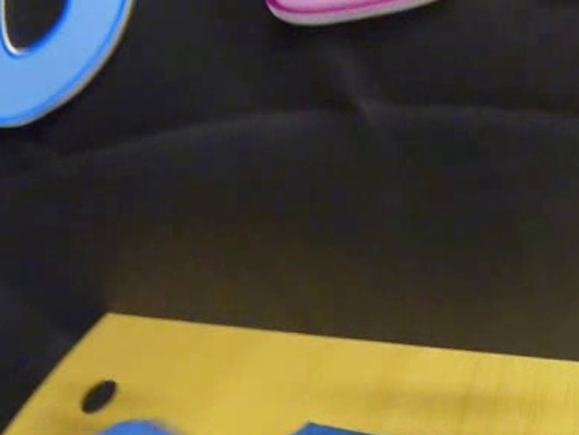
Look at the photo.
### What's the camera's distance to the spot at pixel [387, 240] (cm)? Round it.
around 34 cm

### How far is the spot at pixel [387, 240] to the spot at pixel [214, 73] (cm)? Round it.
around 19 cm

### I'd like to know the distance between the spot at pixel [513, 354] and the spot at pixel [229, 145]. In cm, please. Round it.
around 30 cm

